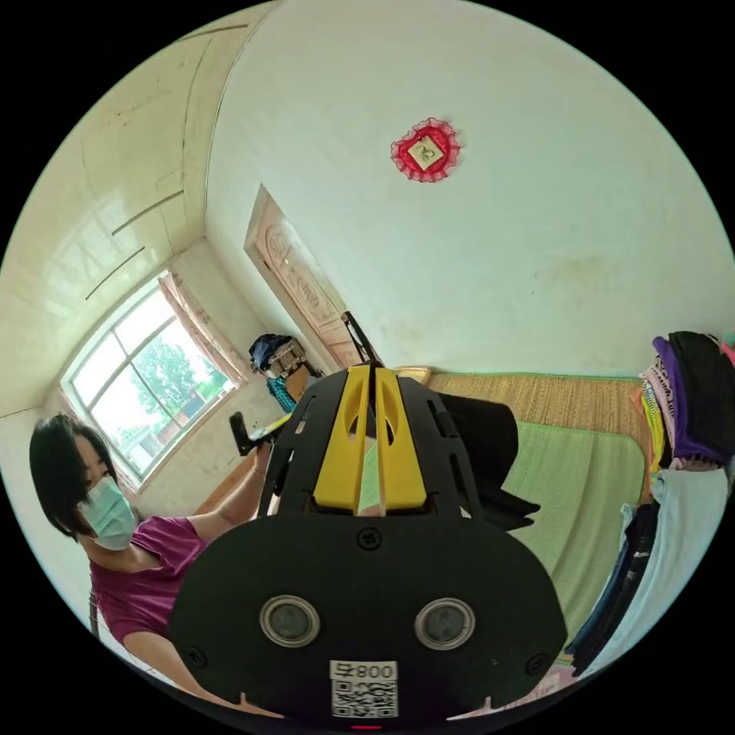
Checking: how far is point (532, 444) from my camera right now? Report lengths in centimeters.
Roughly 59.7cm
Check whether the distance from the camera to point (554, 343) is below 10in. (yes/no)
No
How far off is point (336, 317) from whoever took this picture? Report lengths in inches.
Roughly 68.8in
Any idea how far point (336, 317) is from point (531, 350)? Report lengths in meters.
Roughly 1.430m
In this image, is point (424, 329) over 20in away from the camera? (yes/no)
Yes
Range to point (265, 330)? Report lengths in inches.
Roughly 120.9in
